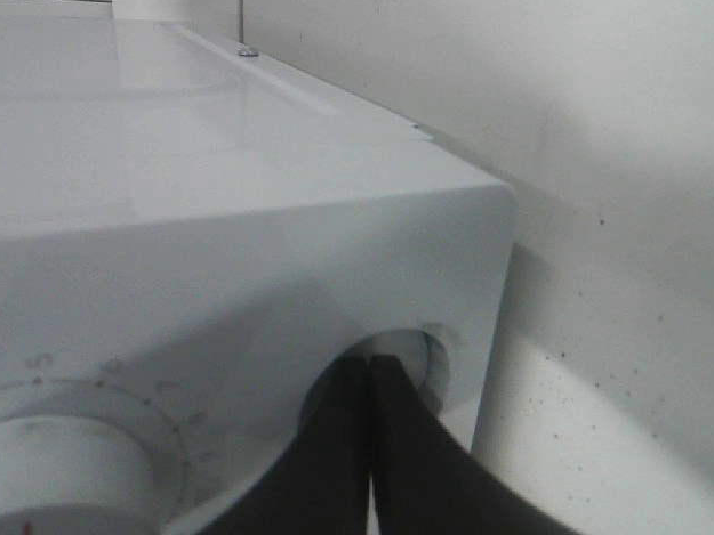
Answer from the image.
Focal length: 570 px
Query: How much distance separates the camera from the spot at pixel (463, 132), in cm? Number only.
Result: 15.1
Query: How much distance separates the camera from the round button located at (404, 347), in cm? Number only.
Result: 11.4
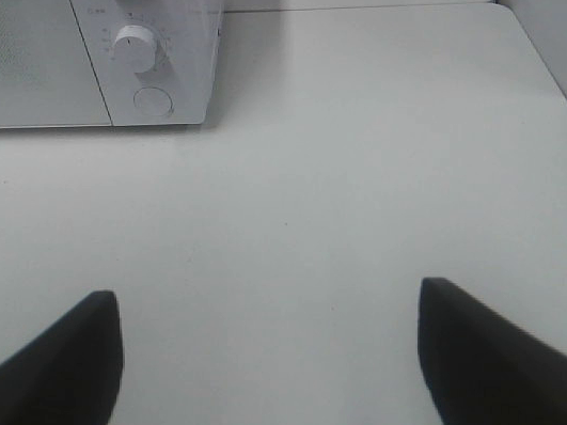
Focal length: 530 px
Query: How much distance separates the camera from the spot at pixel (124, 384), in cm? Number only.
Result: 36.9
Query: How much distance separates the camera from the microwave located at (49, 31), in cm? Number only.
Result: 43.0
